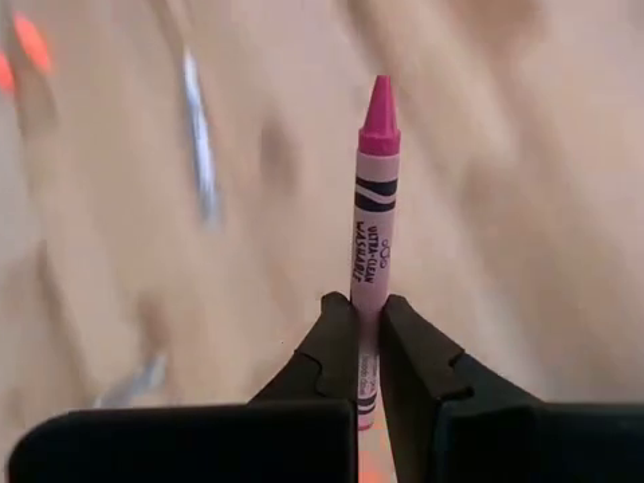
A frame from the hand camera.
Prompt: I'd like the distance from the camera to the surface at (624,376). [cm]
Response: 18.3

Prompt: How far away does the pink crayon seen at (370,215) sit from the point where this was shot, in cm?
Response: 8.8

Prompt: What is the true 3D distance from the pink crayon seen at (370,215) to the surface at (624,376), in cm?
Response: 16.7

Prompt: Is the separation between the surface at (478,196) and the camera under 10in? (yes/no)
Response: yes

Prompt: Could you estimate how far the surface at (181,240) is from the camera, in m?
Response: 0.243

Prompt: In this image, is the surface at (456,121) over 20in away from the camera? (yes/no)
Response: no

